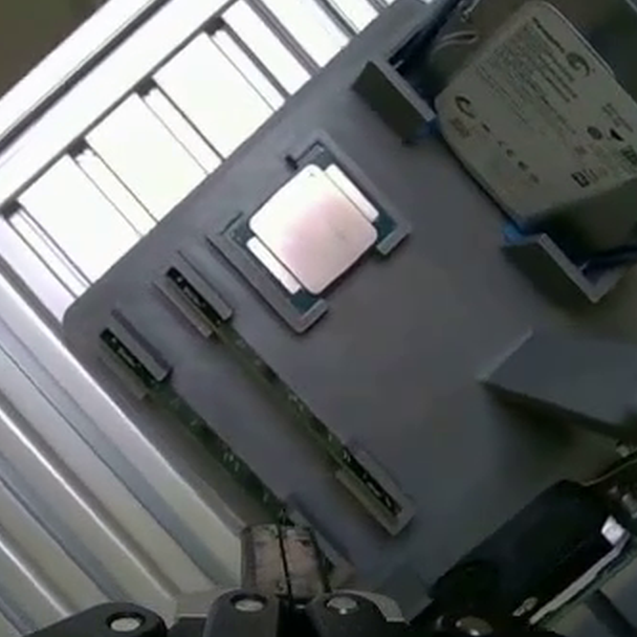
Input: When shrinking the frame from the left edge only, which survives the crop longest, the hard drive or the processor chip near x=314, y=228?
Output: The hard drive.
Input: If the robot exchanged the positions of the hard drive and the processor chip near x=314, y=228, would the hard drive appear on the left or right of the processor chip near x=314, y=228?
Output: Left.
